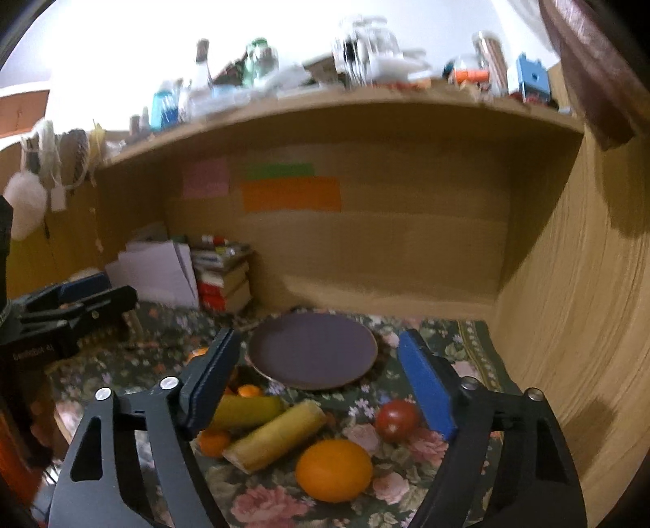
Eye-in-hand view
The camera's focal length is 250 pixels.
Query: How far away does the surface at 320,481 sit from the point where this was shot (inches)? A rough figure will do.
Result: 6 inches.
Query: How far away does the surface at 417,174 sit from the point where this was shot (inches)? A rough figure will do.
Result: 15 inches.
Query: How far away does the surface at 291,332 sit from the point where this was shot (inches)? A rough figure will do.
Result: 16 inches.
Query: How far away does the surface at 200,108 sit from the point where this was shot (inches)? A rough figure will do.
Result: 8 inches.
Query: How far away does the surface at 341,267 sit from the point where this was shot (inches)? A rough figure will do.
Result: 19 inches.
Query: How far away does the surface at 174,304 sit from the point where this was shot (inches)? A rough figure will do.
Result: 17 inches.
